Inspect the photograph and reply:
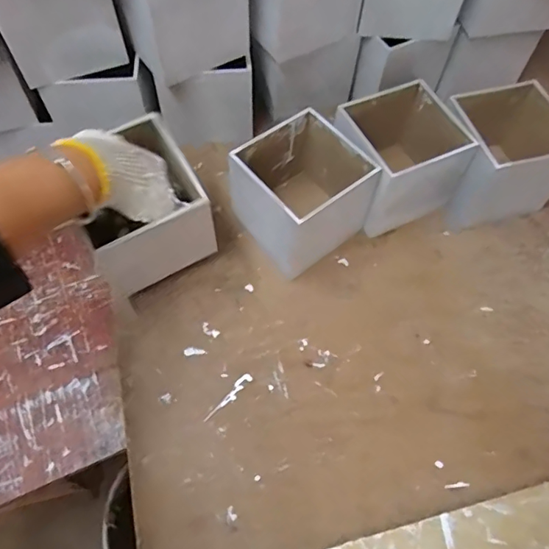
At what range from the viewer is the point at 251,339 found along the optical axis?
1.679ft

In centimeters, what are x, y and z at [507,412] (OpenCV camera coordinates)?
(23.1, 13.7, 48.4)

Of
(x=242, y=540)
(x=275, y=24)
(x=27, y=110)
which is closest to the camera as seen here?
(x=242, y=540)

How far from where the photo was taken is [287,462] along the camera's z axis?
45.5 centimetres

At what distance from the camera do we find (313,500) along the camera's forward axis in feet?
1.450

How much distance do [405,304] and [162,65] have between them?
370 millimetres

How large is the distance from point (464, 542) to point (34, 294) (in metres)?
0.640

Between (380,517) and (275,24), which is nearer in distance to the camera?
(380,517)

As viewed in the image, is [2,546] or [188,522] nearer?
[188,522]

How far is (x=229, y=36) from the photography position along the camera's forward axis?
0.536m

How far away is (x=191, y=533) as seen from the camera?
1.400ft

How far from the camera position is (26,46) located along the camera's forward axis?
50.8 centimetres

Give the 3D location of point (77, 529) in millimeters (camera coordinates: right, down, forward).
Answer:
(-406, 526, 1006)

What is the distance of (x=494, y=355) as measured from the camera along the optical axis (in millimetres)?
512

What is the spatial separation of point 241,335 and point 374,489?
0.638 feet

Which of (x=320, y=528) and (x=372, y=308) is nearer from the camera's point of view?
(x=320, y=528)

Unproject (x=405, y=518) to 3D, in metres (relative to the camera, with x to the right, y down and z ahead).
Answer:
(0.116, 0.217, 0.434)

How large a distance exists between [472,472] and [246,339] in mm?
250

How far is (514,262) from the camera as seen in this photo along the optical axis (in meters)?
0.567

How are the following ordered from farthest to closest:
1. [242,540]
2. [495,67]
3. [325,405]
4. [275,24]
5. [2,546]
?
[2,546] → [495,67] → [275,24] → [325,405] → [242,540]

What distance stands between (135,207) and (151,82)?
232mm

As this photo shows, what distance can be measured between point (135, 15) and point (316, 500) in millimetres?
503

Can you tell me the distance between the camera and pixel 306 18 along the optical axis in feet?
1.768
